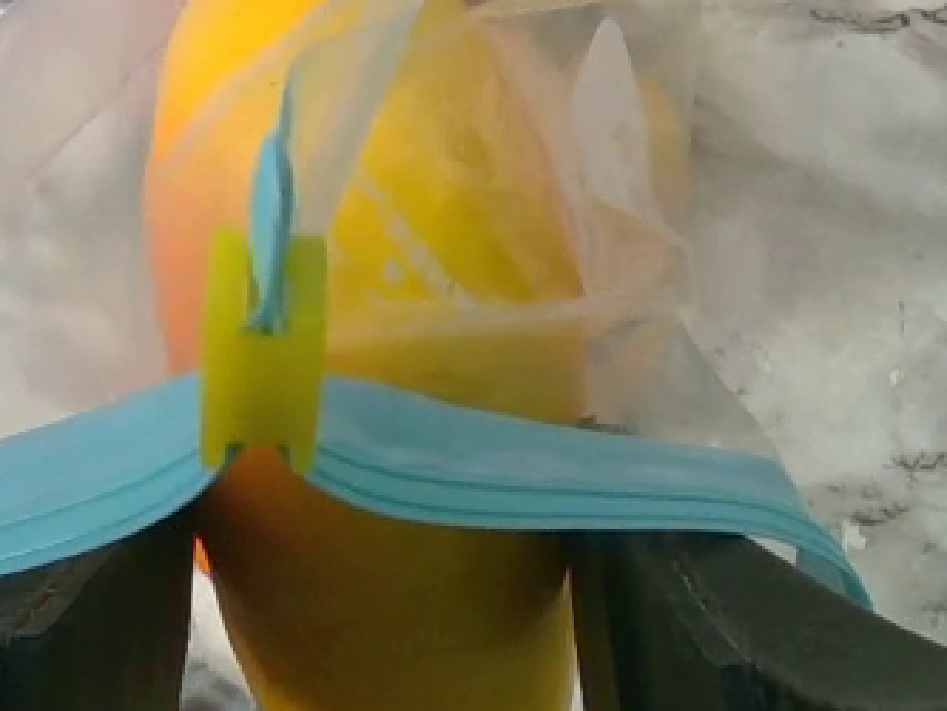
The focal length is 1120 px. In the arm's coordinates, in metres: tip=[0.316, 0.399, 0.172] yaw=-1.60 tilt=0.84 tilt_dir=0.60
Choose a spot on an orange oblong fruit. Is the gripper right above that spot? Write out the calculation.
Orange oblong fruit: at (405, 652)
Where the gripper would land: (768, 265)
Error right in the image: about 0.014 m (measured in the arm's xy plane; from this camera angle, the point appears left of the landing spot)
Error up in the image: about -0.016 m
Image right, in the arm's axes = (cos(yaw), sin(yaw)) = (cos(-1.60), sin(-1.60)) = (-0.029, -1.000)
Image up, in the arm's axes = (-sin(yaw), cos(yaw)) = (1.000, -0.029)
Move = error right * image right + error up * image up = 0.014 * (-0.029, -1.000) + (-0.016) * (1.000, -0.029) = (-0.016, -0.014) m
New position = tip + move = (0.316, 0.399) + (-0.016, -0.014) = (0.300, 0.385) m
Distance to move = sqrt((-0.016)^2 + (-0.014)^2) = 0.021 m
Lined up (within 0.02 m)? 0.021 >= 0.02, so no
